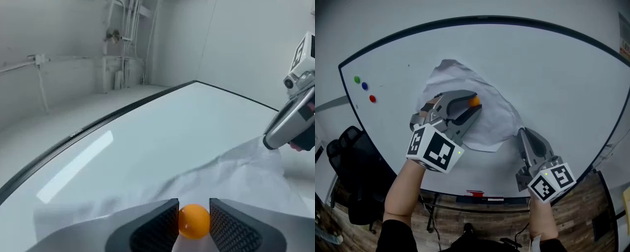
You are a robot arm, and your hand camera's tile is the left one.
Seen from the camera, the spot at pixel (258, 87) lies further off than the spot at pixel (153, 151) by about 129.0 centimeters.
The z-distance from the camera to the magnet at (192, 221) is 8.4 centimeters.
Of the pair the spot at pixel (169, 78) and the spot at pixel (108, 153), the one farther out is the spot at pixel (169, 78).
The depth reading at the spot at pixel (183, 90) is 42.5 centimeters.
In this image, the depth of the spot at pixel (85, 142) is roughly 17.6 centimeters.
